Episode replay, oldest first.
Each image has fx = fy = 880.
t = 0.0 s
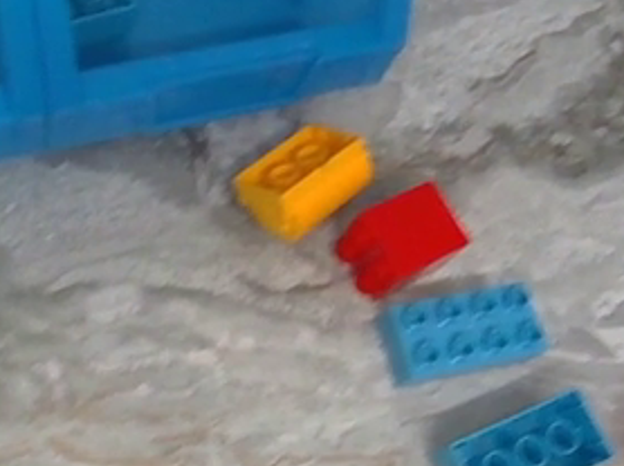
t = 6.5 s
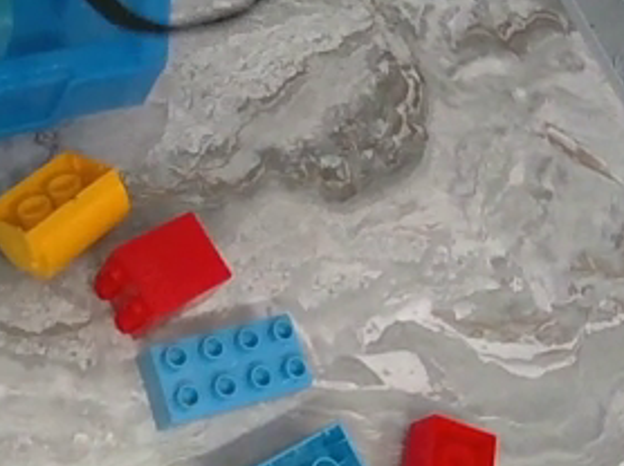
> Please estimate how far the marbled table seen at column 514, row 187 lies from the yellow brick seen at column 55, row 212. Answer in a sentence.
My estimate is 0.259 meters.
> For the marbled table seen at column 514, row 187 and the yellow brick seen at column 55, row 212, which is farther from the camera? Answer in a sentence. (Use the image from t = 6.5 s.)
The marbled table lies farther out.
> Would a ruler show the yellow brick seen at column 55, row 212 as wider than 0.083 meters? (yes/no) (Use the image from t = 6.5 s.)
no
